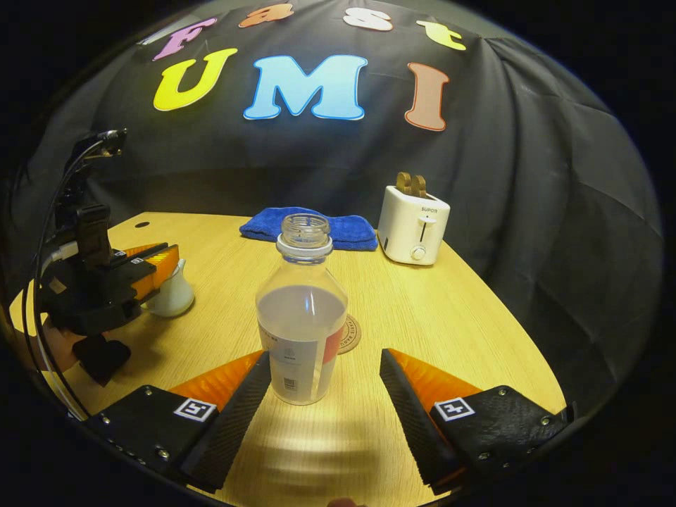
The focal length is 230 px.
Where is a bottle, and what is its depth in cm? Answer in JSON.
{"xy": [300, 300], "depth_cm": 12.6}
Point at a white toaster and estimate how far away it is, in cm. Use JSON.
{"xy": [412, 215], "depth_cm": 39.8}
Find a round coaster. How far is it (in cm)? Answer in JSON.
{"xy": [350, 329], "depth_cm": 27.3}
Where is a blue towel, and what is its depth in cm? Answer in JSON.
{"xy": [353, 234], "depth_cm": 51.2}
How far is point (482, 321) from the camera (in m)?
0.298
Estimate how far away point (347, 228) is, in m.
0.539
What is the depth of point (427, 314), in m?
0.314
